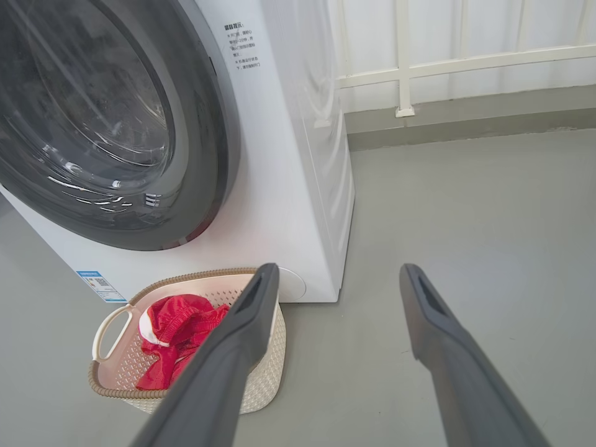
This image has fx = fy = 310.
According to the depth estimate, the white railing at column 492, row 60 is 942 millimeters from the camera.
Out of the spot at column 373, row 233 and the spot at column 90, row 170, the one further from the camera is the spot at column 373, row 233.
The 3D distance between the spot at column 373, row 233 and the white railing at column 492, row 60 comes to 773 millimeters.
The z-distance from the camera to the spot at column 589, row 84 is 983 millimeters.
